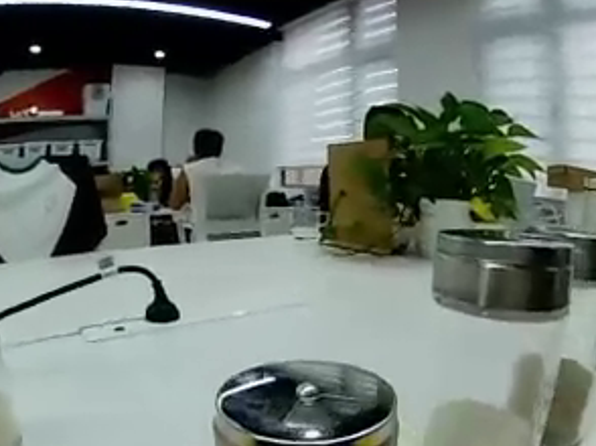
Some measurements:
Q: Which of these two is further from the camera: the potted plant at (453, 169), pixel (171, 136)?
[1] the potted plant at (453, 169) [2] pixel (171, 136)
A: 2
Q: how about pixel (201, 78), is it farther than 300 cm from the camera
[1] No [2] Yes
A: 2
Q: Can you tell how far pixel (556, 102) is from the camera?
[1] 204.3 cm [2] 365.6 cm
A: 1
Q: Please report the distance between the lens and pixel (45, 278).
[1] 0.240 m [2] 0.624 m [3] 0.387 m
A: 2
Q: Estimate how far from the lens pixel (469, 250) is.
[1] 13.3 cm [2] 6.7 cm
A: 1
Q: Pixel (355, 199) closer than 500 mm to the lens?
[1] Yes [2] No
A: 2
